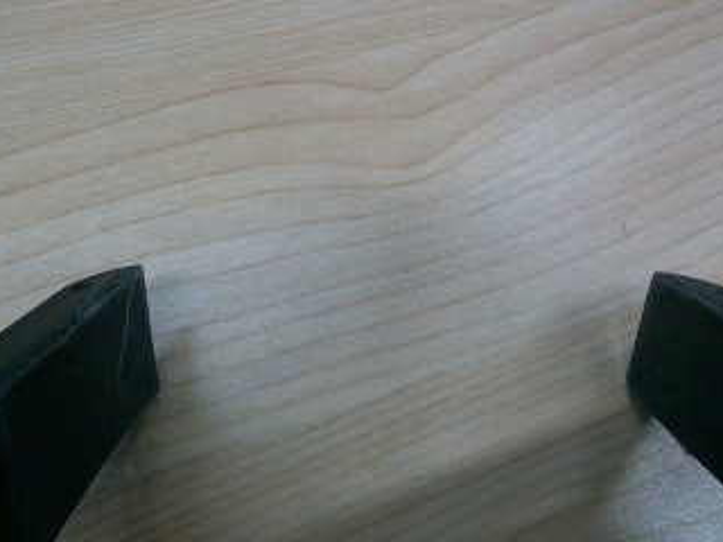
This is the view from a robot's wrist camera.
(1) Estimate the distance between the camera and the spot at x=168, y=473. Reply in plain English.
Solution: It's roughly 0.090 m from the lens.
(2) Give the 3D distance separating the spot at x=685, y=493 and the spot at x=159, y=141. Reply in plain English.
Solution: Roughly 0.135 m.
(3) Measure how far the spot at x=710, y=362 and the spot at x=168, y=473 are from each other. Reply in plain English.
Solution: 0.090 m
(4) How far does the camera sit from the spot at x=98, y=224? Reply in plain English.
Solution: Roughly 0.110 m from the viewpoint.
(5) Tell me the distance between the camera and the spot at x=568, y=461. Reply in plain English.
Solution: About 0.093 m.
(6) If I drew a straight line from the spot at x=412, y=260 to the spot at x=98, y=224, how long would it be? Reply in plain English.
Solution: 0.072 m
